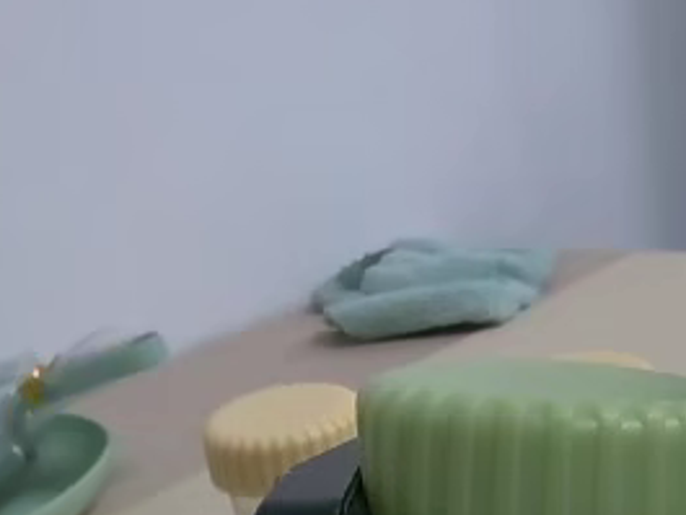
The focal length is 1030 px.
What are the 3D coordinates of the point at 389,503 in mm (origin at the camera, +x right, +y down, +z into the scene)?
(4, 20, 79)

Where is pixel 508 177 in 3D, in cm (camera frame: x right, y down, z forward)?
(15.5, -7.3, 94.8)

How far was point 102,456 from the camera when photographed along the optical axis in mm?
489

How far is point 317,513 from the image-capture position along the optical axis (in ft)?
0.249

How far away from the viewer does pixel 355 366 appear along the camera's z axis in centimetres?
64.5

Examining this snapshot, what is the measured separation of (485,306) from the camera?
0.669 m

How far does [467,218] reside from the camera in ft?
2.985

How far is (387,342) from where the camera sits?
67.6 cm

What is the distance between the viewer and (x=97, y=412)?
63.5cm

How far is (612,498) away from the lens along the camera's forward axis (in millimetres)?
70

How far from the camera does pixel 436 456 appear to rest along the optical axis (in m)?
0.075
